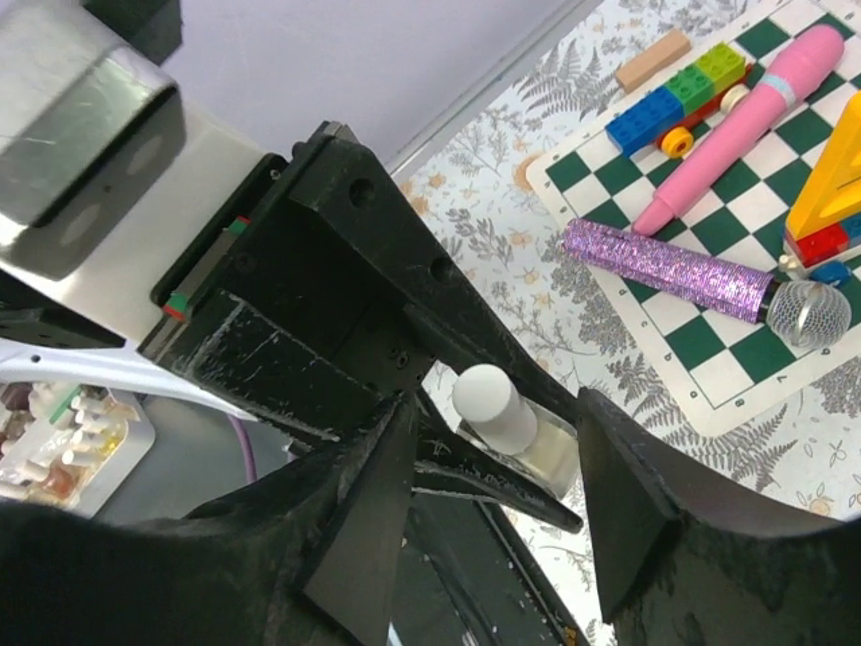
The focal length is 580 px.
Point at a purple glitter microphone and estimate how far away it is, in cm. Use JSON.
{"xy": [799, 306], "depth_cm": 41.6}
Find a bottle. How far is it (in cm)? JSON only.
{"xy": [514, 424], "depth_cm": 15.0}
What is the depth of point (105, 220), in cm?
12.0
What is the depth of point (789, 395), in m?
0.45
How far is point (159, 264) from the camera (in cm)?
14.0
